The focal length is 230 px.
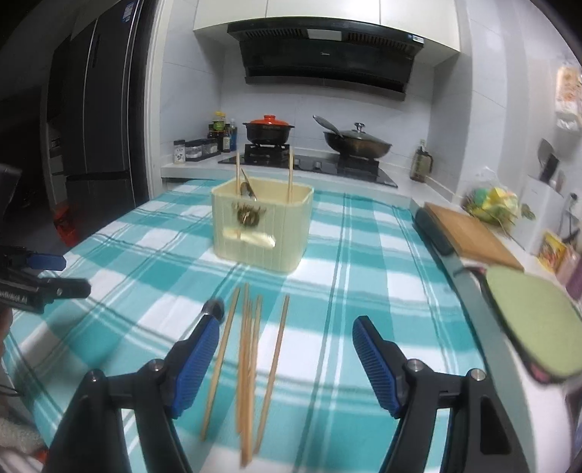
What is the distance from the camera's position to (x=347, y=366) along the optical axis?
23.7 cm

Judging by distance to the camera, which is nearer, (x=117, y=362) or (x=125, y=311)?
(x=117, y=362)

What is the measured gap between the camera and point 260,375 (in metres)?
0.219

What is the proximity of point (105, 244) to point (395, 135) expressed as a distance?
1.398 meters

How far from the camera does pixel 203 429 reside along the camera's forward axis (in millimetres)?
151

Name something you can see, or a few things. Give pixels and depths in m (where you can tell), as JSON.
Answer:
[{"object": "dark fridge", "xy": [95, 117]}, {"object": "loose chopsticks", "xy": [248, 364], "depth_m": 0.229}, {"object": "green mat", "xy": [539, 326]}, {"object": "orange-lidded pot", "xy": [268, 130], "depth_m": 0.979}, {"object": "wooden cutting board", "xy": [475, 235], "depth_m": 0.446}, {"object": "wok", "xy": [357, 143], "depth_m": 0.877}]

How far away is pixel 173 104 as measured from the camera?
85.0 centimetres

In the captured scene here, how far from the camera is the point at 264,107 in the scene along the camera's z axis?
123.9 cm

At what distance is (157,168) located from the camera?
2.861ft

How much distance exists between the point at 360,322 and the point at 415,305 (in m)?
0.295

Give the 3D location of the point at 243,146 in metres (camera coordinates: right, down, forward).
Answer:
(-0.295, -0.565, 1.370)

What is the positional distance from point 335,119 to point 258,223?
1.102 m

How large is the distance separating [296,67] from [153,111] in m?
0.733

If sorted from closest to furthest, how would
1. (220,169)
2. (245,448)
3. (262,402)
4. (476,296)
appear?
(245,448) → (262,402) → (476,296) → (220,169)

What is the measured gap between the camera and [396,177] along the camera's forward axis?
108.0 centimetres

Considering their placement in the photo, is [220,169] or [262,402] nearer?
[262,402]

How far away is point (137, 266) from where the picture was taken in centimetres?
36.4

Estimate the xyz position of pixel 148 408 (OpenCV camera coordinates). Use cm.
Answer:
(-4.3, 5.1, 4.6)
